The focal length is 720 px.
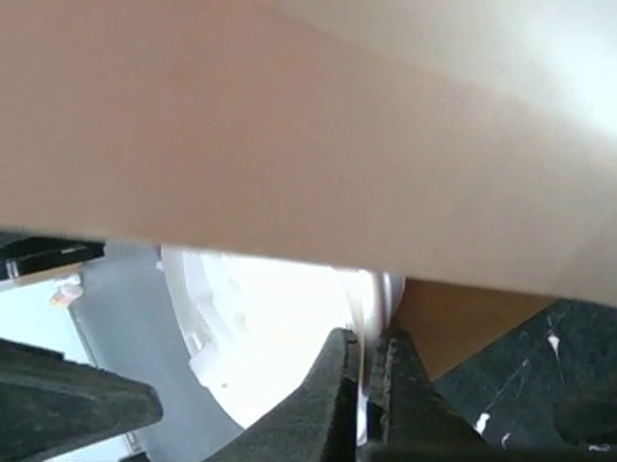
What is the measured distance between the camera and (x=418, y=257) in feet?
0.455

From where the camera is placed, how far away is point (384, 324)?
139mm

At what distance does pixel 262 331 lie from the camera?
0.553ft

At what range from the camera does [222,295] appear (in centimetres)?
17.8

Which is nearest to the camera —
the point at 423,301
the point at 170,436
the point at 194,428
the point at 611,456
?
the point at 611,456

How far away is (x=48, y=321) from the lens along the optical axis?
912mm

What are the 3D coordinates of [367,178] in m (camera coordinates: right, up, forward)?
(0.011, 0.010, 0.133)

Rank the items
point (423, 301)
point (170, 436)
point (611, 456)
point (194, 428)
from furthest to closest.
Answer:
point (170, 436)
point (194, 428)
point (423, 301)
point (611, 456)

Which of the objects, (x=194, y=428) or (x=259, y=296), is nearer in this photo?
(x=259, y=296)

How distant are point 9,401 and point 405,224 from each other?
0.093 metres

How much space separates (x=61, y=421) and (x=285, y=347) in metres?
0.053

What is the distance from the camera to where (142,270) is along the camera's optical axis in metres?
0.628

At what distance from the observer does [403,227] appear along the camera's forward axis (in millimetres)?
136

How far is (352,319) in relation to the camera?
14.1 cm

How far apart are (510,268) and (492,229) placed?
11 millimetres

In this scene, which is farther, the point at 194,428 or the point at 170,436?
the point at 170,436

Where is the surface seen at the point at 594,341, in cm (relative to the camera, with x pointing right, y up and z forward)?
(8.6, -3.3, 20.5)

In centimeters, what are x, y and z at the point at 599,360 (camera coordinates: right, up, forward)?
(8.8, -3.9, 20.5)

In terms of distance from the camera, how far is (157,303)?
613 mm

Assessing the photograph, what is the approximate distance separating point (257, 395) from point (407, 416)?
3.33 inches
